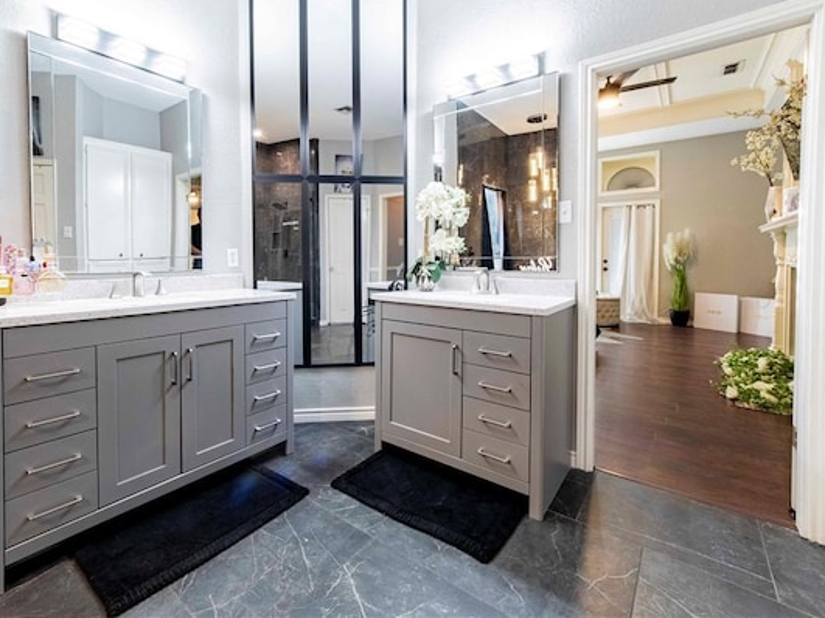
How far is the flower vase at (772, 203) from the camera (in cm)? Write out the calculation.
Endpoints: (771, 186), (769, 221)
Actual span ≈ 31.0 cm
Span in the image = √((771 − 769)² + (221 − 186)²) = 35 px
Focal length ≈ 410 px
Depth = focal length × actual span / span in the image = 410 × 31.0 / 35 = 363.1 cm
